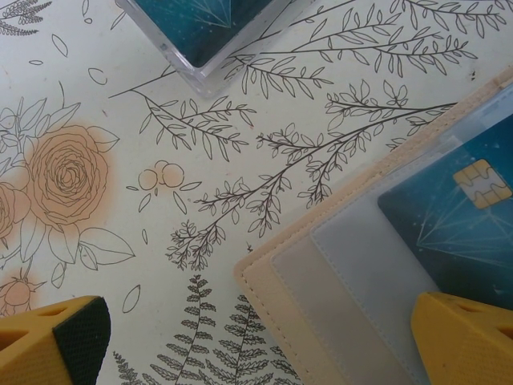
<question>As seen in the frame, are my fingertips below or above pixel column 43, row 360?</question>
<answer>above</answer>
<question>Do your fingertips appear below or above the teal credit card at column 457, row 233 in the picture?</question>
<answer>below</answer>
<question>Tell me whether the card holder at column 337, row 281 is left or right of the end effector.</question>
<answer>right</answer>
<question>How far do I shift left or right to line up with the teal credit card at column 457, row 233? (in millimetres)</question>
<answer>58 millimeters to the right</answer>
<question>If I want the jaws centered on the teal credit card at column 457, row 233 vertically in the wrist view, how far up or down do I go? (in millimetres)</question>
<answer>22 millimeters up</answer>
